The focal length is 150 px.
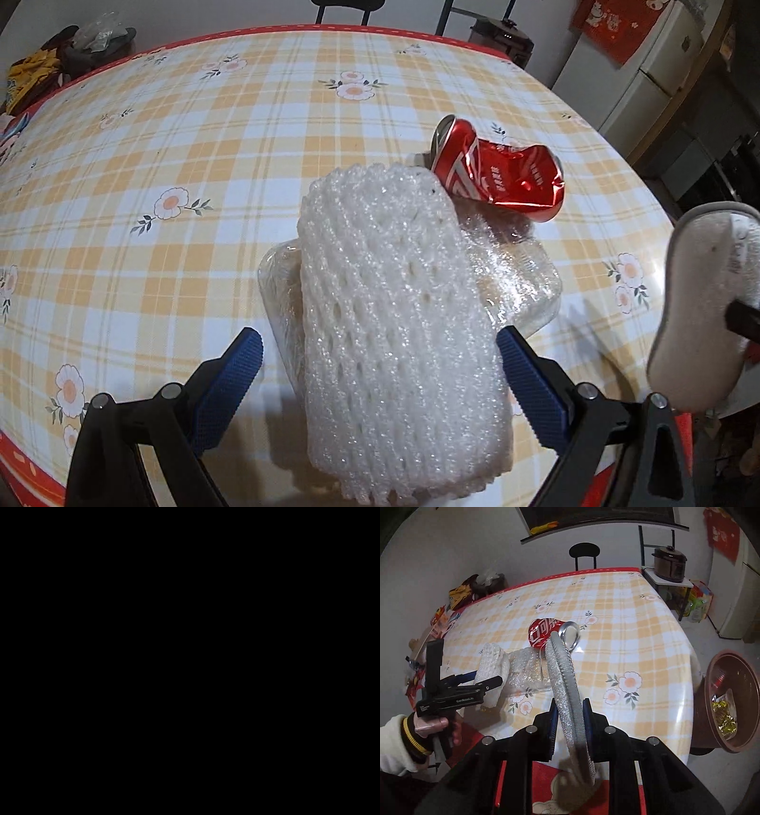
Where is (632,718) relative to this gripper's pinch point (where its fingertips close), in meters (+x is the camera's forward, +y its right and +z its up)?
(0.061, 0.093, -0.044)

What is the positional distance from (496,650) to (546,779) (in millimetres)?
249

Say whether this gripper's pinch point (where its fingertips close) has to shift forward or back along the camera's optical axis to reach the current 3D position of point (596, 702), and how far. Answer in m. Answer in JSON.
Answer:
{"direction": "forward", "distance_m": 0.099}

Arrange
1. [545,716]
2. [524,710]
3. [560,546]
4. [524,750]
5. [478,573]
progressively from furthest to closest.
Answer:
[478,573] > [560,546] > [524,710] > [545,716] > [524,750]

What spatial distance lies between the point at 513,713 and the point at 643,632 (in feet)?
0.988

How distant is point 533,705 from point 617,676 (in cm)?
15.9

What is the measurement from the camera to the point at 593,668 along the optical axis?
264 millimetres

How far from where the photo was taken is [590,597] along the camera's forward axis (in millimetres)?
387

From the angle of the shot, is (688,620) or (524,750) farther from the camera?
(688,620)

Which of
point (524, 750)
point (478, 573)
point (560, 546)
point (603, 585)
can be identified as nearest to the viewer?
point (524, 750)

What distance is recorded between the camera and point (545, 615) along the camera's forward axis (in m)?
0.398

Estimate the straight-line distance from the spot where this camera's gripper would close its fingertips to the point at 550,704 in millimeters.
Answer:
130

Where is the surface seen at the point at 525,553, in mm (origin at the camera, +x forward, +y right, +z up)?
(1043, -416, 1058)

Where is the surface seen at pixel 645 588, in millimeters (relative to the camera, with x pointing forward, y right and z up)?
(328, 214, 215)

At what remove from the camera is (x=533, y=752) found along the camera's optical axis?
0.064 m

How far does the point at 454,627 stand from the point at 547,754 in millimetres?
956

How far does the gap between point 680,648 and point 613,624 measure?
158 mm

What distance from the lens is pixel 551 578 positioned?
0.555m

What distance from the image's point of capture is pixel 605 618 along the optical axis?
324mm

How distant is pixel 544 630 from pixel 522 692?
0.431ft

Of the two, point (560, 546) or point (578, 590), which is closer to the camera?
point (578, 590)

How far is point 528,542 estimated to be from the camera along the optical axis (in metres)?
0.946

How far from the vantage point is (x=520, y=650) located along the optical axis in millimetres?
314

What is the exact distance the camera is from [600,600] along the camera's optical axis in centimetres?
36.7

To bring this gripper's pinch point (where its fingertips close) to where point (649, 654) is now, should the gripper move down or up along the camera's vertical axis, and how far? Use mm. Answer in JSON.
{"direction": "up", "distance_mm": 53}

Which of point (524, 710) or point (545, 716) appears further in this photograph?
point (524, 710)

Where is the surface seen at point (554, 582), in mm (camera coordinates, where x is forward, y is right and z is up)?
(514, -56, 328)
